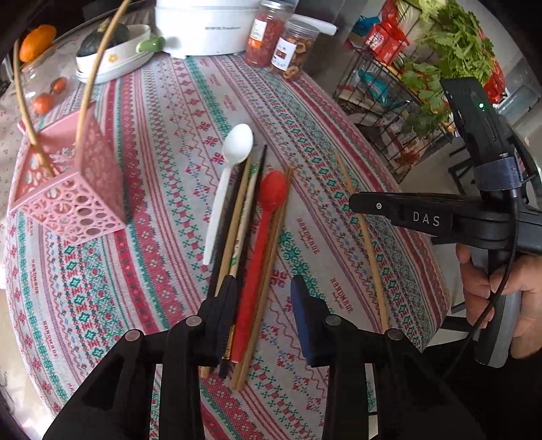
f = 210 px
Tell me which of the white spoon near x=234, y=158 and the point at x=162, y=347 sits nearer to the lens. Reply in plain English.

Between the white spoon near x=234, y=158 and the point at x=162, y=347, the one closer to the camera is the point at x=162, y=347.

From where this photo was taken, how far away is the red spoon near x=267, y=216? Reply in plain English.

From the lens, the red spoon near x=267, y=216 is about 204 millimeters away.

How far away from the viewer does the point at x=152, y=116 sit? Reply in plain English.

The point at x=152, y=116 appears at a camera distance of 221 millimeters.

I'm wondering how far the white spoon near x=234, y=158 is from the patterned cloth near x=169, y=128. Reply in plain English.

distance from the patterned cloth near x=169, y=128 to the white spoon near x=234, y=158 is roughly 101 millimeters

